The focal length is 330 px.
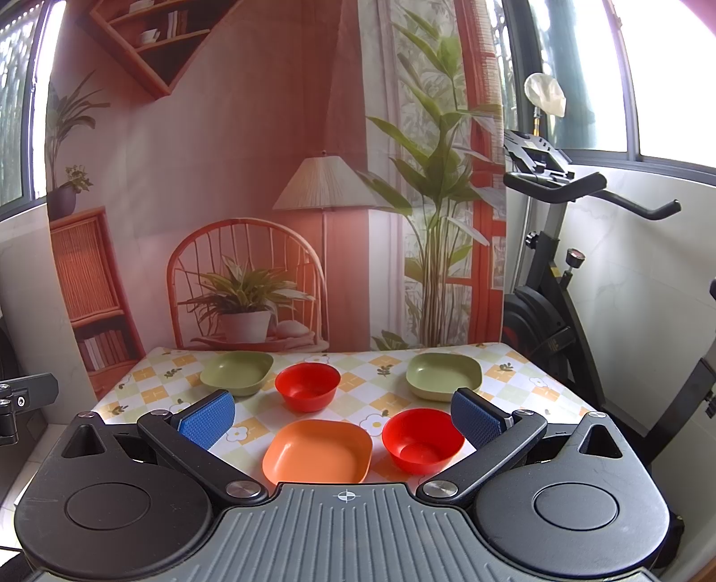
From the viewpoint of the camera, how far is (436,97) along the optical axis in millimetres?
708

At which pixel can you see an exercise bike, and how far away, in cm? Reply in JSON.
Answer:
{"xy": [550, 286], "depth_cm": 83.3}

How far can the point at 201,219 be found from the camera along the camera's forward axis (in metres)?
0.737

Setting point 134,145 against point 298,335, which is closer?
point 134,145

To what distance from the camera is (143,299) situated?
798 millimetres

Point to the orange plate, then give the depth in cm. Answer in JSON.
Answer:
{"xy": [318, 451], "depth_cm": 48.4}

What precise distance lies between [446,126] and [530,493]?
2.922 feet

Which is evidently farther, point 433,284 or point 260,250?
point 433,284

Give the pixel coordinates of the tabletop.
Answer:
(371, 421)

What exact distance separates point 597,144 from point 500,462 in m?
1.510

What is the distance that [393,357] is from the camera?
0.768 metres

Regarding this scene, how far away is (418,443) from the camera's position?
486 millimetres

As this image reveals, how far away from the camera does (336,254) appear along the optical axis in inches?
32.77

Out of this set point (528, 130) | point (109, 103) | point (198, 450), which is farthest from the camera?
point (528, 130)

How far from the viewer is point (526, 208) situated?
1.170m

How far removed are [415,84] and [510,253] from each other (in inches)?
31.65

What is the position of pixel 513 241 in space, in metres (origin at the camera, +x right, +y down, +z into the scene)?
(0.691, -0.285, 1.209)

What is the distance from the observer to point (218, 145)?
677 mm

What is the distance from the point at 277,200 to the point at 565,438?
0.774m

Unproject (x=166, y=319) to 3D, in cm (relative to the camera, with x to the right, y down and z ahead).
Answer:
(-49.0, 1.9, 84.0)
